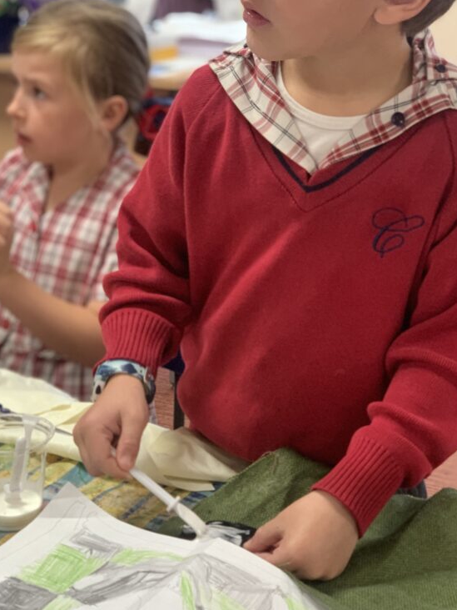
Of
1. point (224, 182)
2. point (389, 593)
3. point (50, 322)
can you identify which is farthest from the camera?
point (50, 322)

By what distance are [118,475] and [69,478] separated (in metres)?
0.09

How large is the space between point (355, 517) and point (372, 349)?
0.17m

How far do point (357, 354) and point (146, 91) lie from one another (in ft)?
2.98

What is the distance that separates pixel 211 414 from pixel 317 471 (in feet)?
0.41

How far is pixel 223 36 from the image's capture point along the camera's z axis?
2877 mm

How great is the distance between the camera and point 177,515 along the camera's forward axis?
907 millimetres

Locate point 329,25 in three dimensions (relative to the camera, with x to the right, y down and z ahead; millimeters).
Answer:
(84, -232, 855)

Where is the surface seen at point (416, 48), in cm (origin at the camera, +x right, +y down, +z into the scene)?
(17, -23, 94)

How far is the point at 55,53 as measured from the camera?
5.19 feet

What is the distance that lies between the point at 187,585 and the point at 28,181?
3.31ft

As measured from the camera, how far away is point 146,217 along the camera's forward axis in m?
1.04

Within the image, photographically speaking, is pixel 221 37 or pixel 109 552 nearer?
pixel 109 552

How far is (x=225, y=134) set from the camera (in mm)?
983

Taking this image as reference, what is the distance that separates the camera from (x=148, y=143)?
1551mm

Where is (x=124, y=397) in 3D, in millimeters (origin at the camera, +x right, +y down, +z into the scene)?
(-97, 86, 955)

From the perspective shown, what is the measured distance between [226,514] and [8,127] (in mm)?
1949

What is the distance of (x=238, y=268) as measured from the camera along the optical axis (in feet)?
3.28

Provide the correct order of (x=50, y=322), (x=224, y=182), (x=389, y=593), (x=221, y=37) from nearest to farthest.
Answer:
1. (x=389, y=593)
2. (x=224, y=182)
3. (x=50, y=322)
4. (x=221, y=37)

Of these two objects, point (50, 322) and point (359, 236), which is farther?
point (50, 322)

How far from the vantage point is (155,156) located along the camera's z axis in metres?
1.04

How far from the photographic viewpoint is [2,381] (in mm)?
1211

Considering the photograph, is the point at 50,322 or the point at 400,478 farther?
the point at 50,322
